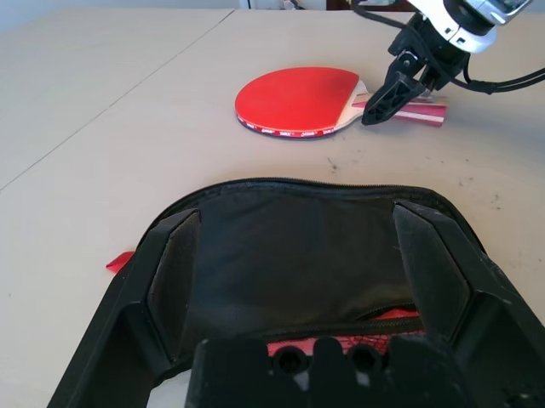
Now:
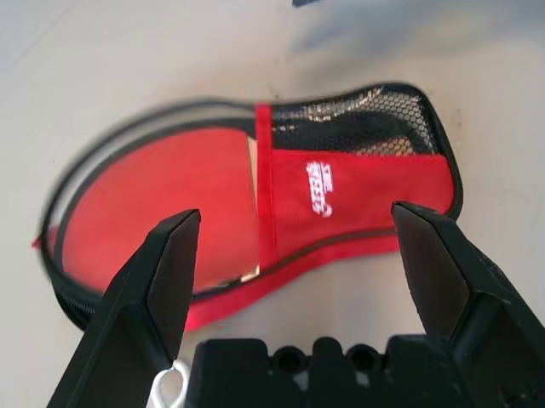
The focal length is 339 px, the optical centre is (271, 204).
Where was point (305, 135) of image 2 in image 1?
[348, 207]
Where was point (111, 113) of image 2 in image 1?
[171, 169]
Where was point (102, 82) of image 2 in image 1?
[164, 142]
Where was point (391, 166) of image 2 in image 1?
hidden
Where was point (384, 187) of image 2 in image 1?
hidden
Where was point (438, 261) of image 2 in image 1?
on the gripper
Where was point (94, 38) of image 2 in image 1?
[159, 105]
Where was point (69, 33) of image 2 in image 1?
[137, 99]
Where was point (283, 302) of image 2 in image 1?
hidden
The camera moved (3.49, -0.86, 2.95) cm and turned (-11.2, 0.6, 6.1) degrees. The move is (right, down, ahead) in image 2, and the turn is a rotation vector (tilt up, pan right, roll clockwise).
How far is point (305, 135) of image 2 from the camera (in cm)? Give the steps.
Same point in image 1: (348, 207)
Lens distortion: small
Corrected for the turn = (348, 207) rotated by (11.2, -0.6, -6.1) degrees = (342, 132)
Disparity in x = 342 - 305 = 37 px
Pixels from centre = 342 - 271 = 71 px
Depth = (focal length * move right - pixels from centre * move ahead) / disparity = (339 * 3.49 - 71 * 2.95) / 37 = (1183.11 - 209.45) / 37 = 973.66 / 37 = 26.3 cm
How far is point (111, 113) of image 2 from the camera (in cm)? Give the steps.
Same point in image 1: (171, 169)
Lens distortion: small
Corrected for the turn = (171, 169) rotated by (11.2, -0.6, -6.1) degrees = (156, 111)
Disparity in x = 156 - 111 = 45 px
Pixels from centre = 156 - 271 = -115 px
Depth = (focal length * move right - pixels from centre * move ahead) / disparity = (339 * 3.49 - (-115) * 2.95) / 45 = (1183.11 - (-339.25)) / 45 = 1522.36 / 45 = 33.8 cm
